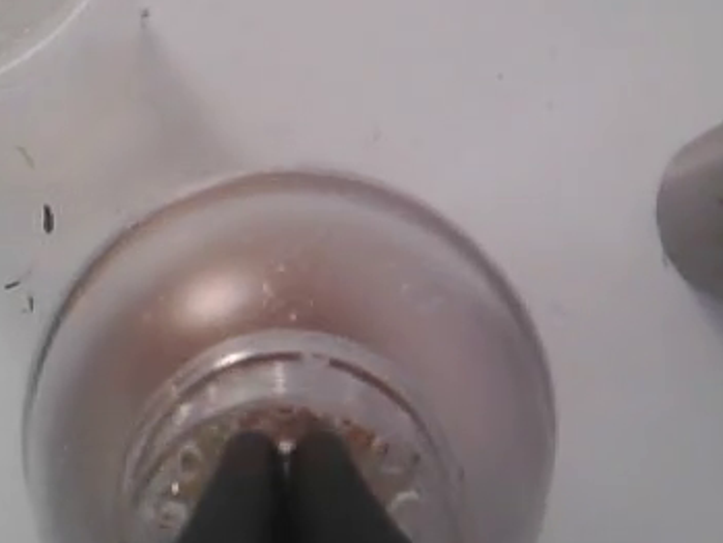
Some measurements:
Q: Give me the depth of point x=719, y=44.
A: Around 369 mm.
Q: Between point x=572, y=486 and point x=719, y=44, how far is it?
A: Around 161 mm.
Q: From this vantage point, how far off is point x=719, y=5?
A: Around 371 mm.
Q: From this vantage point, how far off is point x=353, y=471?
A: Around 106 mm.
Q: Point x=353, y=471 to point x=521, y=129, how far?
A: Around 261 mm.
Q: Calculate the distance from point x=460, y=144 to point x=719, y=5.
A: Around 106 mm.
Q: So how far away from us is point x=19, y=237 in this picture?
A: Around 316 mm.
